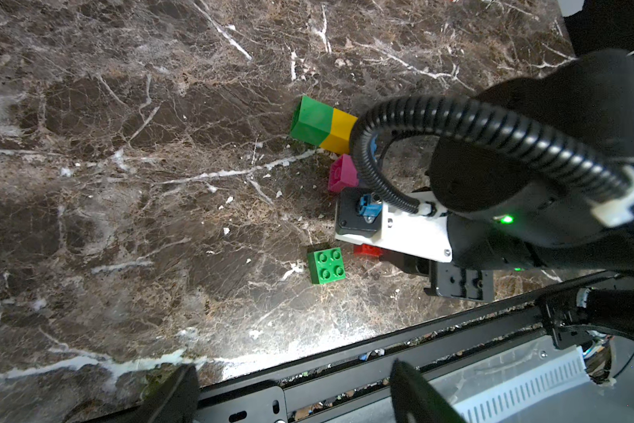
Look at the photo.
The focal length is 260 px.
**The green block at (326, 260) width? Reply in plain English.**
The green block at (326, 260) measures 3.6 cm across.

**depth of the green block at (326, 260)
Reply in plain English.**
The green block at (326, 260) appears at a camera distance of 27.2 cm.

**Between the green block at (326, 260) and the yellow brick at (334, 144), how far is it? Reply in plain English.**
The estimated distance from the green block at (326, 260) to the yellow brick at (334, 144) is 13.1 cm.

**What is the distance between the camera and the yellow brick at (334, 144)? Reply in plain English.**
The range from the camera to the yellow brick at (334, 144) is 30.9 cm.

